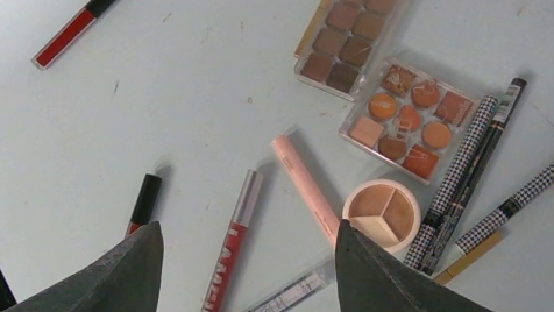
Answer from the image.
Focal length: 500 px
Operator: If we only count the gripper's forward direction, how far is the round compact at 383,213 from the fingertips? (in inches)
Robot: roughly 4.2 in
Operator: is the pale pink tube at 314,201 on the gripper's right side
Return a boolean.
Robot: true
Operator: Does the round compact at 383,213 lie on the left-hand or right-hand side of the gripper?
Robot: right
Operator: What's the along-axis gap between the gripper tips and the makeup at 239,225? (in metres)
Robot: roughly 0.115 m
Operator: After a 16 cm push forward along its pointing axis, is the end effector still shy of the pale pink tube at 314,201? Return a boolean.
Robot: false
